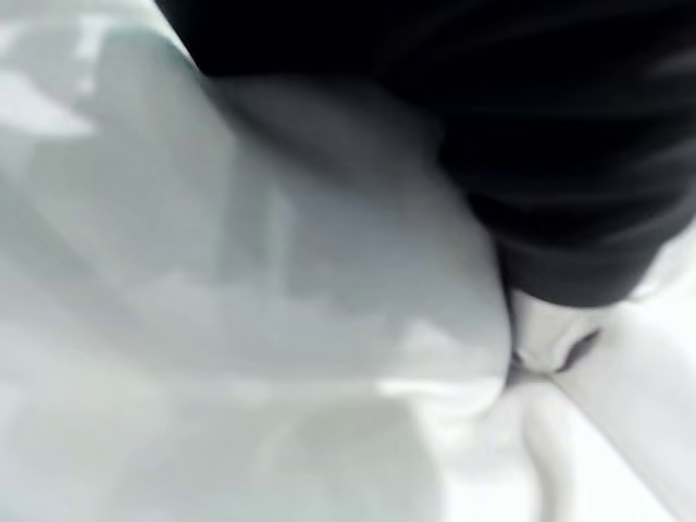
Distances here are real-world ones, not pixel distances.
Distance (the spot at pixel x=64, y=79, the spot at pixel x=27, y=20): 0.019 m.
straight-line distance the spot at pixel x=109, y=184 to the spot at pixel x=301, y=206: 0.046 m.
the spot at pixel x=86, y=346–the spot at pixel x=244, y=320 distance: 0.037 m.
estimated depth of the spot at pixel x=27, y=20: 0.078 m.
